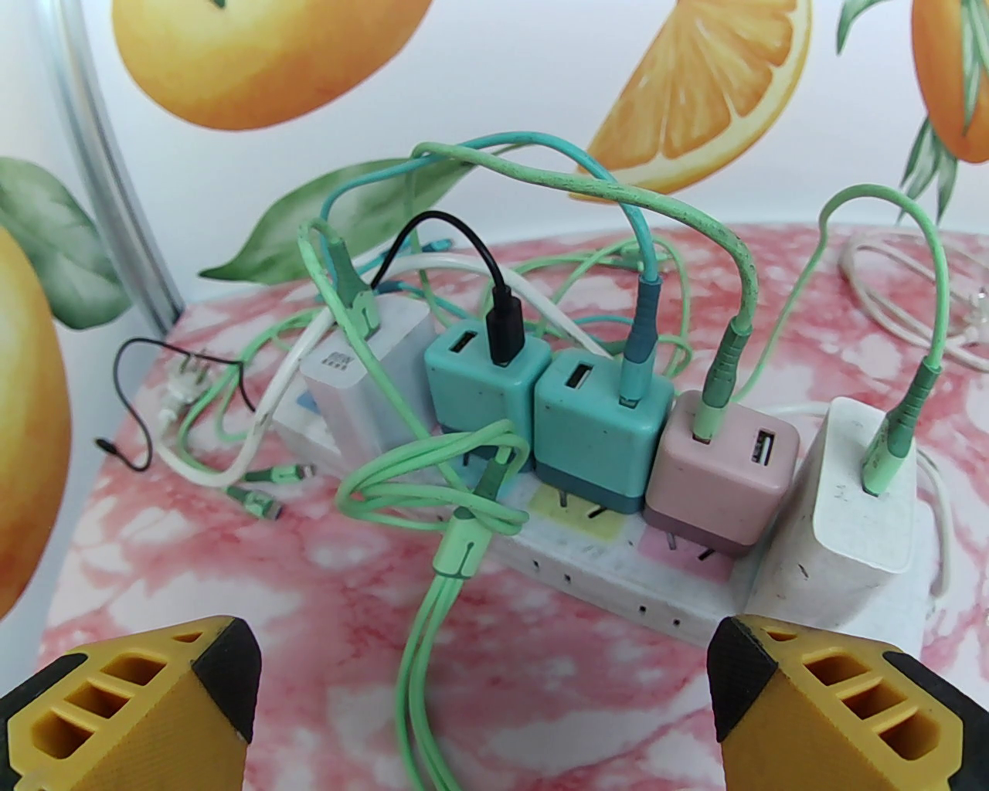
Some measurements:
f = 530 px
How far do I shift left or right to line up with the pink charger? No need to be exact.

right by 73 millimeters

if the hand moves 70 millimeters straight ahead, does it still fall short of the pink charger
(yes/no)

no

